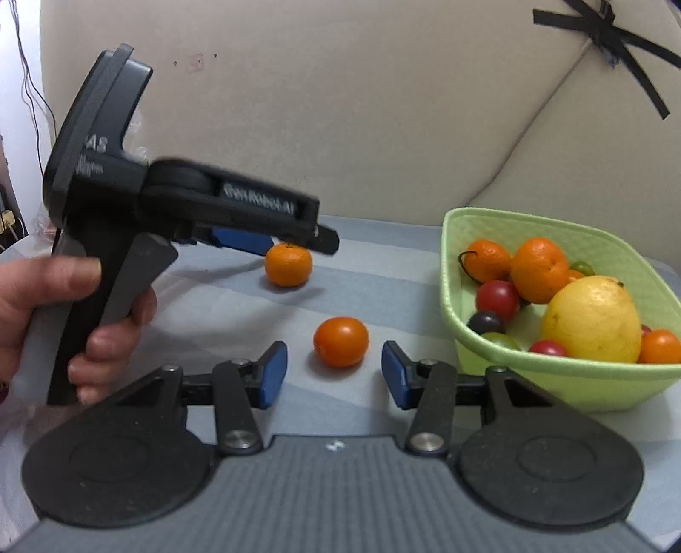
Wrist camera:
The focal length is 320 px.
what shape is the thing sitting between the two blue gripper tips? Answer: round, like a little ball
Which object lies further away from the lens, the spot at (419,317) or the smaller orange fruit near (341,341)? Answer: the spot at (419,317)
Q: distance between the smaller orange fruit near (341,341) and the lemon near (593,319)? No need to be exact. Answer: 13 cm
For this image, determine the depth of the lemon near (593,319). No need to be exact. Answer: About 11 cm.
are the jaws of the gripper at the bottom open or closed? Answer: open
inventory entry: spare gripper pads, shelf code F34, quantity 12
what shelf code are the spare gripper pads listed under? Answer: F34
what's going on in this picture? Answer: a gripper is lined up with a small orange fruit on a striped cloth, while a hand holds another gripper device on the left and a green basket of fruit sits on the right.
